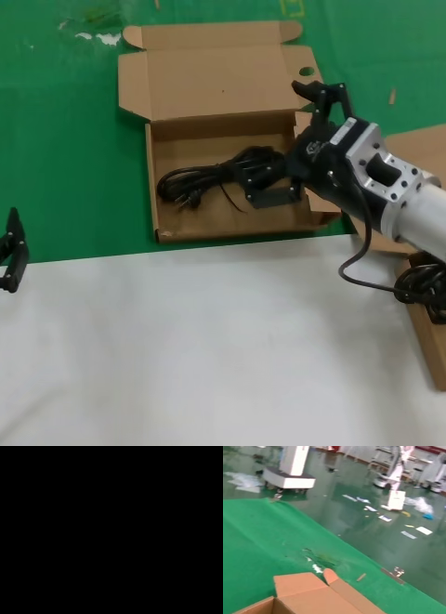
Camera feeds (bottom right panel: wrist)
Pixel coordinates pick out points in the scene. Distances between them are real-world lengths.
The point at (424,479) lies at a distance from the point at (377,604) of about 6095 mm.
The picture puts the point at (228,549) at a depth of 509 mm.
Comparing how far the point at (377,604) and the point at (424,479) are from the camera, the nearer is the point at (377,604).
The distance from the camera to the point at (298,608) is 366 mm.
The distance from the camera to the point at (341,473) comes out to 5217 mm.
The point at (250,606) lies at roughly 332 mm from the camera.
